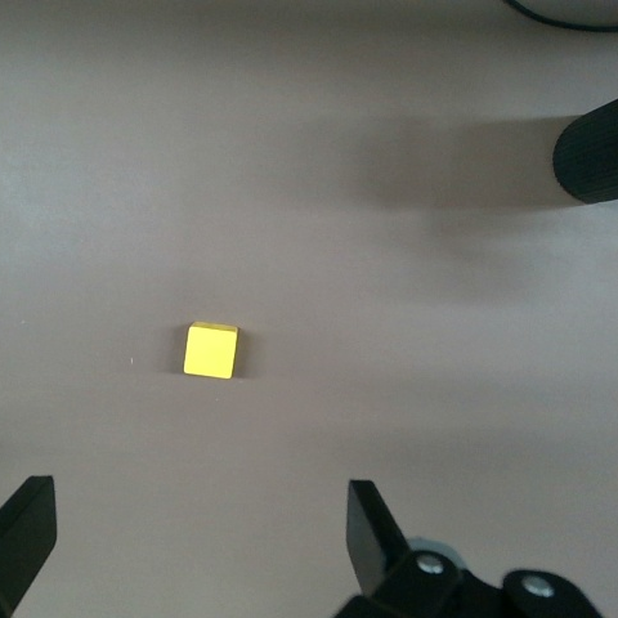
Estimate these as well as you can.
[INFO] distance, fingertips to the small bright yellow cube: 352 mm.
